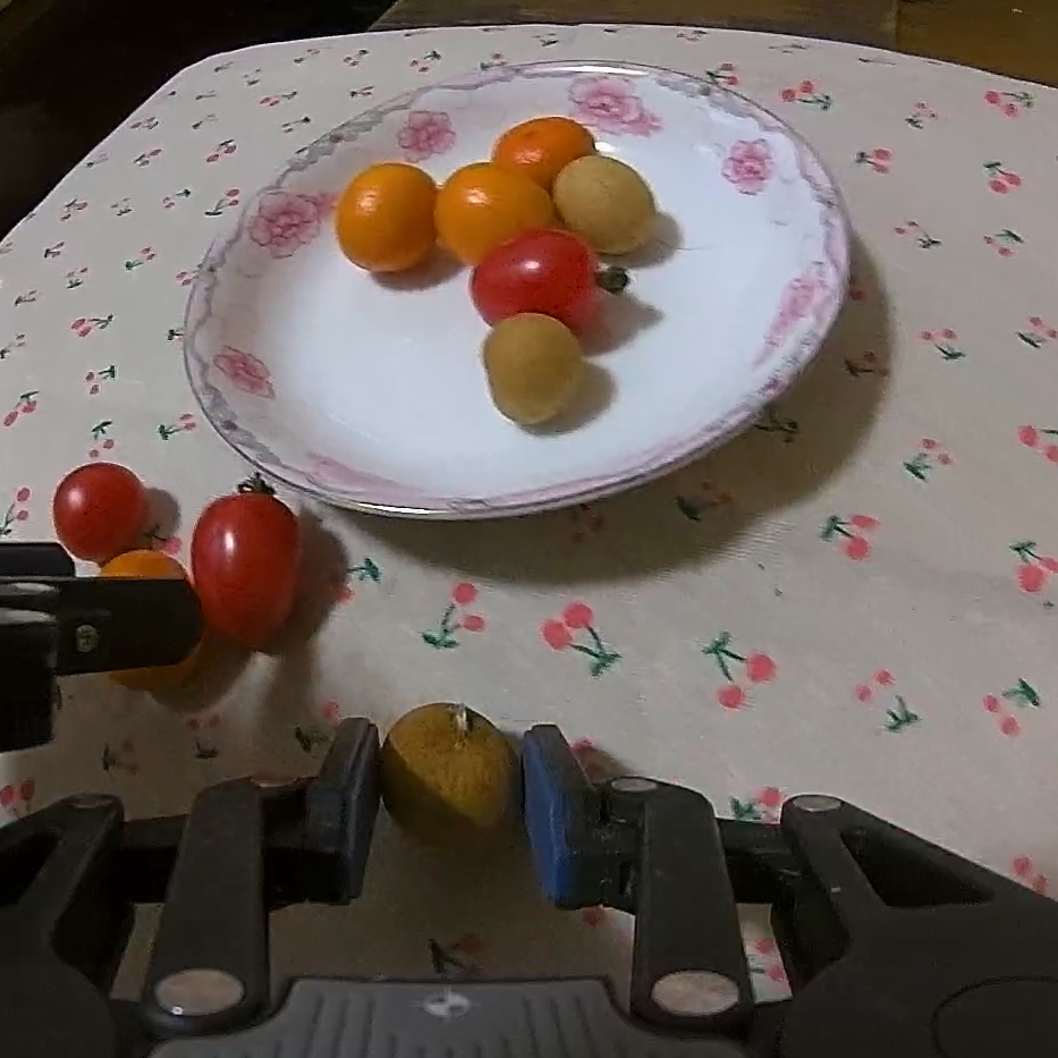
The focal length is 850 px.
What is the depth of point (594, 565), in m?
0.201
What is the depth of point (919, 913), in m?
0.062
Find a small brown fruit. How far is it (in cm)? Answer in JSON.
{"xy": [447, 771], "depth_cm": 13.6}
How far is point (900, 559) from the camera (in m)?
0.178
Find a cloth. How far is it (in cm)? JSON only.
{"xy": [949, 667], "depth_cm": 16.3}
